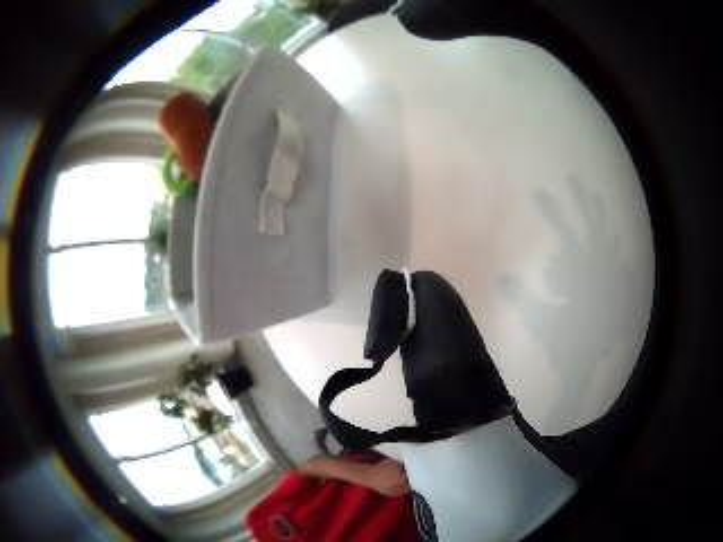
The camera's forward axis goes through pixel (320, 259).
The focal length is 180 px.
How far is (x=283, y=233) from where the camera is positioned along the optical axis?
0.182m

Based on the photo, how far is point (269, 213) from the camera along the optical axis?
164 millimetres
